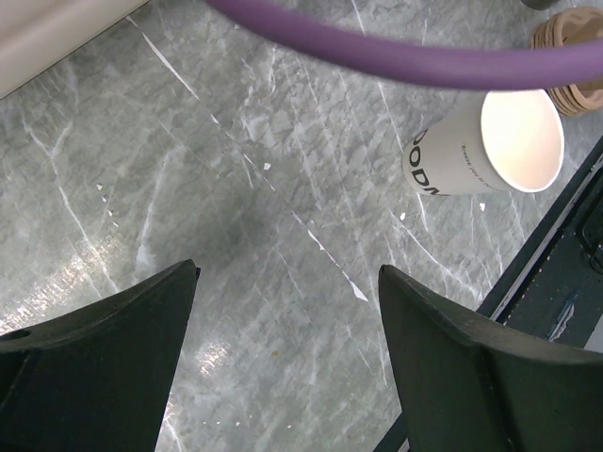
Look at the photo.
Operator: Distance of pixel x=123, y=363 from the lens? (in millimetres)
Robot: 92 mm
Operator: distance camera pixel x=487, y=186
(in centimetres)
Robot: 28.7 cm
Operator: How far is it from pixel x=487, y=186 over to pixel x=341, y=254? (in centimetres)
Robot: 13.1 cm
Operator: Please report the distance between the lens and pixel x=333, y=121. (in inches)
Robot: 13.3 in
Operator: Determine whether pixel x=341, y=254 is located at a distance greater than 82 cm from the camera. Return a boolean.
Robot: false
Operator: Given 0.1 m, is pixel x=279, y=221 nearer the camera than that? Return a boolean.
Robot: false
